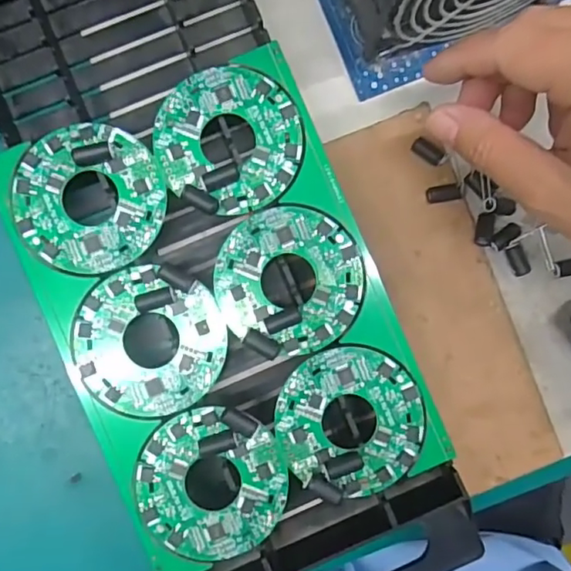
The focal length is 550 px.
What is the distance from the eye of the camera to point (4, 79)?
0.283 meters

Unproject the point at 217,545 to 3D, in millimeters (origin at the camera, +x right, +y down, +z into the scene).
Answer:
(-31, 120, 251)

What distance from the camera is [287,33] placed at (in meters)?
0.293

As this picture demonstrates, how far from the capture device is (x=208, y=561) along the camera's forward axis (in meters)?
0.251

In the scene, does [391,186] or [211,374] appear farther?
[391,186]

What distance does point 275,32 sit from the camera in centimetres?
29.2

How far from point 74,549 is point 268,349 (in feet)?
0.514

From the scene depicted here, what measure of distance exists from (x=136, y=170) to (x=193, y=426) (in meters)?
0.122

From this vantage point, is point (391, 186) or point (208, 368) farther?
point (391, 186)

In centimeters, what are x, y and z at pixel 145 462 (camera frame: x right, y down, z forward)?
(-6.4, 8.1, 25.0)

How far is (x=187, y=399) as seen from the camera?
253 mm

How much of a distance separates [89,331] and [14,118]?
0.124m

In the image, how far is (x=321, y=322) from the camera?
10.06 inches

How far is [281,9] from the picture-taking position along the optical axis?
0.292 metres

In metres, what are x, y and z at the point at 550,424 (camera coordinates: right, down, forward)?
(0.143, 0.075, 0.294)

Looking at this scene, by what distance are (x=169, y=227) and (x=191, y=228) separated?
1.2cm

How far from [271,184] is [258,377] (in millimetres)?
102

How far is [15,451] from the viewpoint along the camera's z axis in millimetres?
282

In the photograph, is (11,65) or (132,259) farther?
(11,65)

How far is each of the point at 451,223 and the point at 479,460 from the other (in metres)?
0.128

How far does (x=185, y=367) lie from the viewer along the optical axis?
25.2 cm
